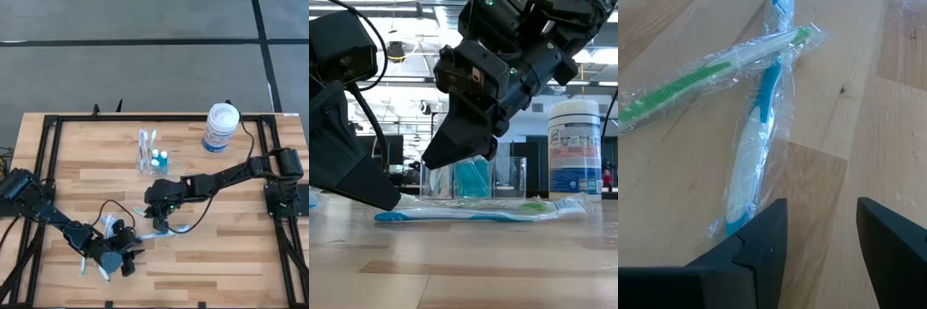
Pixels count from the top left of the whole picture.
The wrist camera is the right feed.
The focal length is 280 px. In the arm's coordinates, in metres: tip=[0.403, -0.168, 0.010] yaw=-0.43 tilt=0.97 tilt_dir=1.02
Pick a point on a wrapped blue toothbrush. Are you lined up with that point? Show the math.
Wrapped blue toothbrush: at (751, 154)
Where the gripper would land if it went straight down: (816, 222)
Error right in the picture ~ -0.031 m
Error up in the picture ~ 0.029 m
Picture right, in the arm's axes = (cos(yaw), sin(yaw)) = (cos(-0.43), sin(-0.43)) = (0.909, -0.417)
Picture up, in the arm's axes = (-sin(yaw), cos(yaw)) = (0.417, 0.909)
Move = error right * picture right + error up * picture up = -0.031 * (0.909, -0.417) + 0.029 * (0.417, 0.909) = (-0.016, 0.039) m
New position = tip + move = (0.403, -0.168) + (-0.016, 0.039) = (0.387, -0.129) m
Length of the move = sqrt((-0.016)**2 + 0.039**2) = 0.042 m
Lined up (within 0.02 m)? 0.042 >= 0.02, so no
